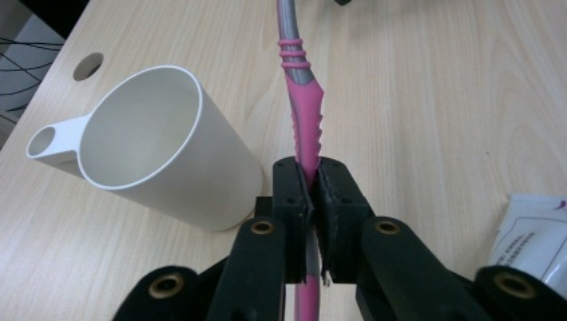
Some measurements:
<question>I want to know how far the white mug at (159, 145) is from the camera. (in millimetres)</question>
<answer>Approx. 202 millimeters.</answer>
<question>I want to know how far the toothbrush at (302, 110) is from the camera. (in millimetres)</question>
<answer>Approx. 79 millimeters.</answer>
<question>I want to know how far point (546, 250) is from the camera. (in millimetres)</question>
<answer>Approx. 126 millimeters.</answer>
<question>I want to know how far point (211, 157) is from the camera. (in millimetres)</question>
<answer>Approx. 150 millimeters.</answer>
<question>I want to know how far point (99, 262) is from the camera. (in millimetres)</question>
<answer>Approx. 236 millimeters.</answer>
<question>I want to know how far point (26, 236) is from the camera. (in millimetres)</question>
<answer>Approx. 277 millimeters.</answer>
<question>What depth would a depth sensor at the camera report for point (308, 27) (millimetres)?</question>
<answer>Approx. 286 millimeters.</answer>
